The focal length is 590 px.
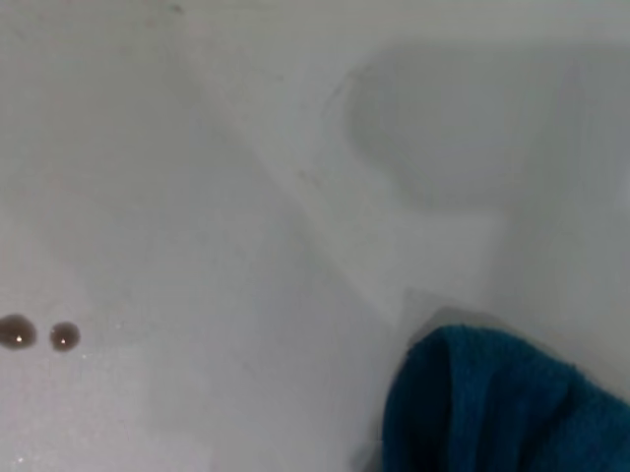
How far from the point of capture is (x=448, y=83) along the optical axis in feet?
0.662

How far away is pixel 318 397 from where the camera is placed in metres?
0.189

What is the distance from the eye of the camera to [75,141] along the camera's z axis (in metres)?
0.179

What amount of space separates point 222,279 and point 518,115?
11.4cm

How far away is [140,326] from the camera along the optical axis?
7.10 inches

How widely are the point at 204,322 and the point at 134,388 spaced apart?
0.028 m

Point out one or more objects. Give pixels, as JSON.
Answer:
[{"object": "rag", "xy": [492, 402]}]

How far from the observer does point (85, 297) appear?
0.178m

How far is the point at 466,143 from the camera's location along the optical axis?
0.202 meters

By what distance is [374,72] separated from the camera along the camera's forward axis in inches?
7.77

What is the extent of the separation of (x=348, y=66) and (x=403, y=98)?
0.021m

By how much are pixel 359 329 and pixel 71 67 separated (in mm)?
120

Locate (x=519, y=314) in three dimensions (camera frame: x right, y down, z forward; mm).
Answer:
(67, 26, 202)

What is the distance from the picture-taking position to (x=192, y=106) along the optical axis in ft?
0.611

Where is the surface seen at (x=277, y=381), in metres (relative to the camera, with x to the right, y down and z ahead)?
(-0.014, 0.045, 0.187)
